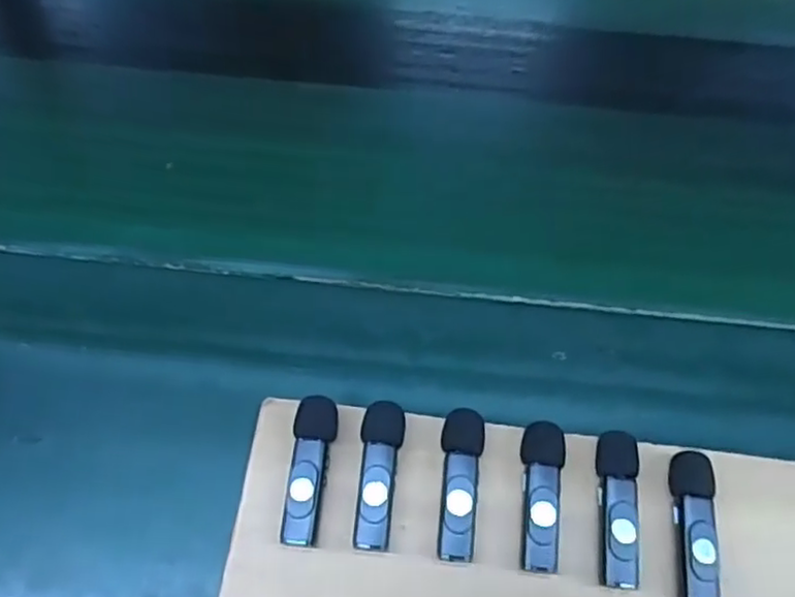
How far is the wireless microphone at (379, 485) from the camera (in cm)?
30.9
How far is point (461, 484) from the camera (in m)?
0.30
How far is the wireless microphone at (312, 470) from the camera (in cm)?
30.7
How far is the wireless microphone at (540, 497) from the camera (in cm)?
30.6
